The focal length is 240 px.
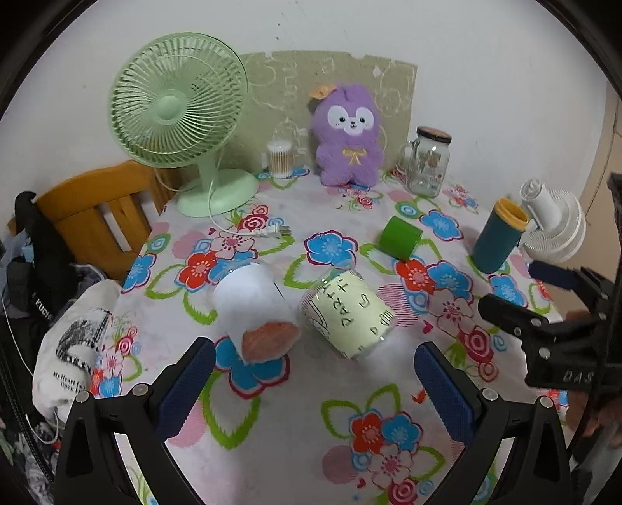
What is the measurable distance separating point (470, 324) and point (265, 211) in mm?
360

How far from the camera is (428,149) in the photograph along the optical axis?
1.236 ft

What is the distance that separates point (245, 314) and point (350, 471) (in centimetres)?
16.6

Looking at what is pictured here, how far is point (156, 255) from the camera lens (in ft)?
1.075

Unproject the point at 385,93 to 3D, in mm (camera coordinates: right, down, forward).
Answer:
(158, -391, 403)

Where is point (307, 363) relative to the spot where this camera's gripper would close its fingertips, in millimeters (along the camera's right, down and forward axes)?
(-5, 56, 92)

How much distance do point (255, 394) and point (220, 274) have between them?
0.167 m

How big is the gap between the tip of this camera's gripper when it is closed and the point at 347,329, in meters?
0.065

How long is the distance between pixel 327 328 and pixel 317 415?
8.2 cm

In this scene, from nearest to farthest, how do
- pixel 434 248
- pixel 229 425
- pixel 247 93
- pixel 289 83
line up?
1. pixel 229 425
2. pixel 247 93
3. pixel 434 248
4. pixel 289 83

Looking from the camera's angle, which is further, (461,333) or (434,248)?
(434,248)

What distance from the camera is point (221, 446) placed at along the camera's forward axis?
0.160 meters

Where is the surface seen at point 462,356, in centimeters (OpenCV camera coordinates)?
(16.7, 9.6, 21.7)

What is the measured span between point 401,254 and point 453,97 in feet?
1.555

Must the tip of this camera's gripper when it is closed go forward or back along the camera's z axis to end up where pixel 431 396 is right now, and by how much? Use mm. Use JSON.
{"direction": "back", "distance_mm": 43}

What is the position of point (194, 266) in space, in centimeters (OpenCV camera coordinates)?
(-16.9, -0.6, 31.1)

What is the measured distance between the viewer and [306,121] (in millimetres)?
448

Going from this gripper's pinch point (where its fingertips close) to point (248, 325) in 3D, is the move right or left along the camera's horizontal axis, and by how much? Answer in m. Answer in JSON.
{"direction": "left", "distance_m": 0.051}

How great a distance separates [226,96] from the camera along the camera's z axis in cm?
24.3

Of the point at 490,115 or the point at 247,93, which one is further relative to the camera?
the point at 490,115

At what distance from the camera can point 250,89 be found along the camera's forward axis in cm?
37.5

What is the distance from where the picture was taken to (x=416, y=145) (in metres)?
0.390

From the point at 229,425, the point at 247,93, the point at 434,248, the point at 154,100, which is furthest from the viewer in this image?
the point at 434,248

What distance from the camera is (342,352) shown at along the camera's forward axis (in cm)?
19.7

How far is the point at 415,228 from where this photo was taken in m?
0.296

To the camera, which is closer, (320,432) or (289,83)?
(320,432)

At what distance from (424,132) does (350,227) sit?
0.245m
